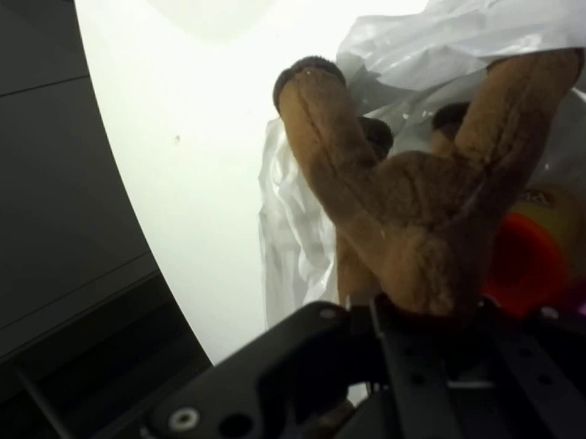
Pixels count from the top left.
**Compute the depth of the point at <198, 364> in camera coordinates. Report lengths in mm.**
2097

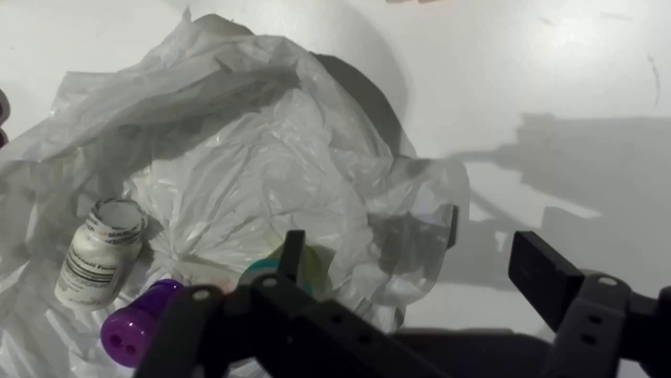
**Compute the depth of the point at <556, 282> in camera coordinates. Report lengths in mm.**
127

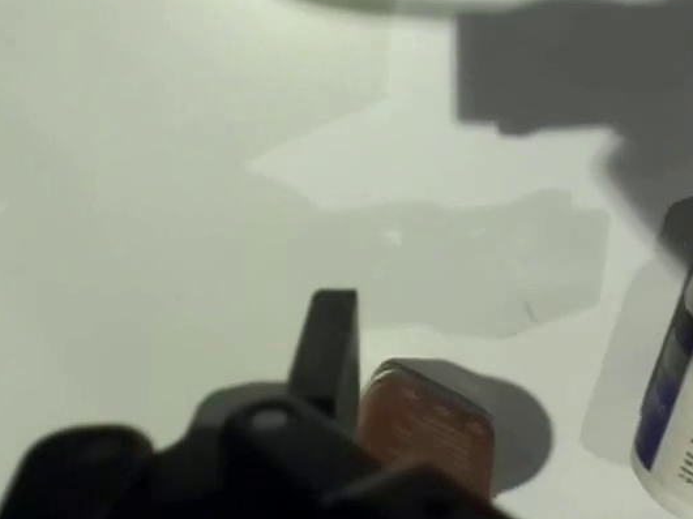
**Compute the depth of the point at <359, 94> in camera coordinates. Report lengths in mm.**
267

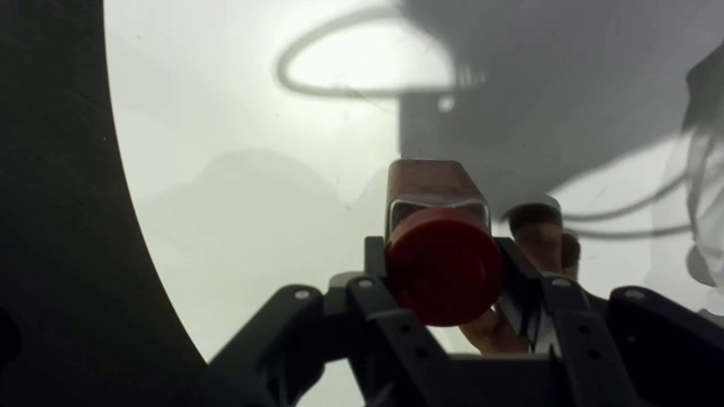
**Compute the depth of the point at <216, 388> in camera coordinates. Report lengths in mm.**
84

